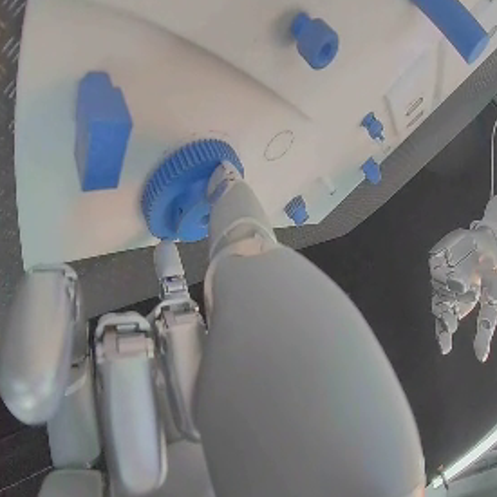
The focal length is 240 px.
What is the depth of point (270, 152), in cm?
15.3
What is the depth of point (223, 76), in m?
0.087
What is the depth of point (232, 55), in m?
0.068
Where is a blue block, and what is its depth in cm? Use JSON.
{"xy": [100, 129], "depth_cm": 5.1}
